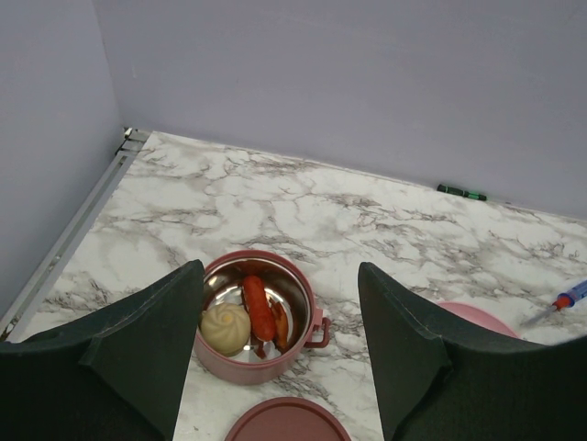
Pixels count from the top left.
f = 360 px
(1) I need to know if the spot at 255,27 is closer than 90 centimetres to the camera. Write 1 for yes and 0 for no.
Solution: 1
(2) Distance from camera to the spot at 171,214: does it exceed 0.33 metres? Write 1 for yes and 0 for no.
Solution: 1
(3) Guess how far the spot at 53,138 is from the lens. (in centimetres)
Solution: Approximately 48.6 centimetres
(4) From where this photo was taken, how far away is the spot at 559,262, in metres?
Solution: Approximately 0.630 metres
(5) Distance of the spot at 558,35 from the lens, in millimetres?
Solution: Approximately 494 millimetres
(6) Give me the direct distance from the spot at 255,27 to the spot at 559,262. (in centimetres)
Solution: Approximately 64.5 centimetres
